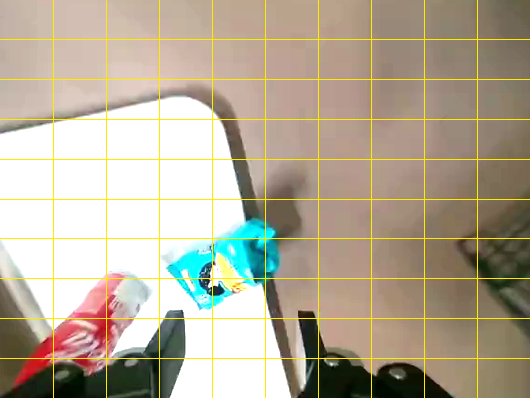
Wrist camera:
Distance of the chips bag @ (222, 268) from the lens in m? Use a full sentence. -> The image puts the chips bag @ (222, 268) at a depth of 0.291m.
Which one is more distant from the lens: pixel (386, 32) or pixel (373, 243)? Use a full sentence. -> Of pixel (386, 32) and pixel (373, 243), the one farther from the camera is pixel (373, 243).
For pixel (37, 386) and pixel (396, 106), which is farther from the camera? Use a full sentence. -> Out of pixel (37, 386) and pixel (396, 106), the one further from the camera is pixel (396, 106).
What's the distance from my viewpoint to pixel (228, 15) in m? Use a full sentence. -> The range from the camera to pixel (228, 15) is 0.267m.
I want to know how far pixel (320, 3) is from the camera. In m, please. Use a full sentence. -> Relative to the camera, pixel (320, 3) sits at a depth of 0.255m.
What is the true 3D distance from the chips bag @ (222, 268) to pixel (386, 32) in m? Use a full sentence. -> The actual distance between the chips bag @ (222, 268) and pixel (386, 32) is close to 0.216m.
